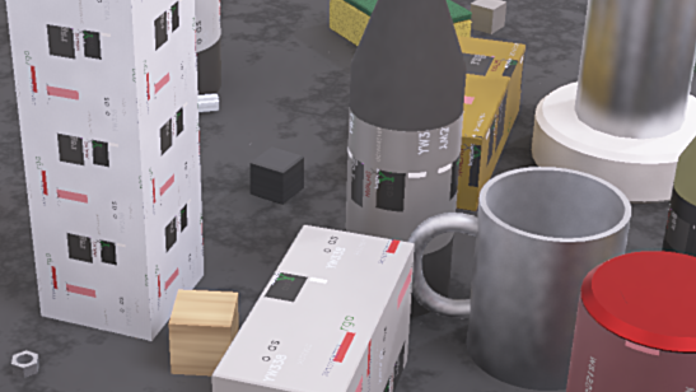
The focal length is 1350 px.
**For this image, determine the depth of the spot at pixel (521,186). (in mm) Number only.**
714

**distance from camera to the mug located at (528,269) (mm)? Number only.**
660

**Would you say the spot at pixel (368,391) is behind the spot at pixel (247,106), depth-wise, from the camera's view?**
no

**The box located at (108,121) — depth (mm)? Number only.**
660

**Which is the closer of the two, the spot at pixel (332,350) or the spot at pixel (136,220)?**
spot at pixel (332,350)

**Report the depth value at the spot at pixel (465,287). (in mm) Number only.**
775

